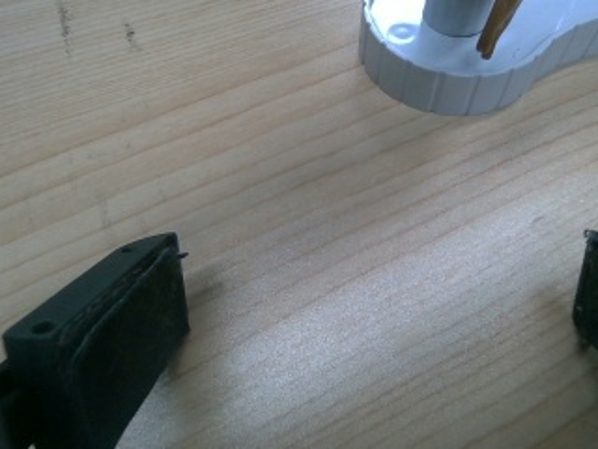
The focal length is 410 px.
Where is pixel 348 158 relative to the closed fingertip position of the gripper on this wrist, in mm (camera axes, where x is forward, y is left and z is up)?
(3, 6, 26)

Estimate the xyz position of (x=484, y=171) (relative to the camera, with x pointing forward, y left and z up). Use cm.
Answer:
(10.9, -5.2, 1.5)

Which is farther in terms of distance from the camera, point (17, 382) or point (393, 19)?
point (393, 19)

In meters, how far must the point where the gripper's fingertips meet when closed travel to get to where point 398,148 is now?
0.031

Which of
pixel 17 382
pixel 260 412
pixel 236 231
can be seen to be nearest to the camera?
pixel 17 382

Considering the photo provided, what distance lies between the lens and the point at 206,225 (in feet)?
0.359

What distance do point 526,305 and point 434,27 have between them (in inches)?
3.26

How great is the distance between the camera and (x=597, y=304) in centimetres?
7.1

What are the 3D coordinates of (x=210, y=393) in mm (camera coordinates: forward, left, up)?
(90, 19, -37)

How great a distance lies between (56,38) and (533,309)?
17.3cm

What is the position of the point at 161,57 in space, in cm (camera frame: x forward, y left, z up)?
(14.0, 4.5, 5.6)

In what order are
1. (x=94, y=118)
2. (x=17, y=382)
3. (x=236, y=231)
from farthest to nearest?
(x=94, y=118) > (x=236, y=231) > (x=17, y=382)

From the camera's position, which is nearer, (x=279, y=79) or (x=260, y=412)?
(x=260, y=412)

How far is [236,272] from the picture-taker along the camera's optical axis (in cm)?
10.3

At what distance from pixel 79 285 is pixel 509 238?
0.095 metres

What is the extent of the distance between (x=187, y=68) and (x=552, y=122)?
11.6 cm

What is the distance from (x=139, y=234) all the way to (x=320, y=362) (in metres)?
0.057

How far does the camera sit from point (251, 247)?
105 mm

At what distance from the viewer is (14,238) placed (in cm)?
11.3

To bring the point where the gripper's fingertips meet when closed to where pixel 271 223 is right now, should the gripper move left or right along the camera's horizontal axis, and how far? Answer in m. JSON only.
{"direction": "left", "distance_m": 0.027}

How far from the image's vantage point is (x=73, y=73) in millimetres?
140

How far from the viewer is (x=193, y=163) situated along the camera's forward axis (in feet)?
0.390

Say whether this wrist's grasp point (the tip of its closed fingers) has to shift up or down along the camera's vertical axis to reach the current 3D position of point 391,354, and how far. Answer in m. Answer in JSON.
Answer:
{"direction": "down", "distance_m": 0.022}

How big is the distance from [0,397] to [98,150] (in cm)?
8.2

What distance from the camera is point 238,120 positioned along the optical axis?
0.409 feet

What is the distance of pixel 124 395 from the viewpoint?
2.73 inches

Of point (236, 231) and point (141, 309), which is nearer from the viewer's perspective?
point (141, 309)
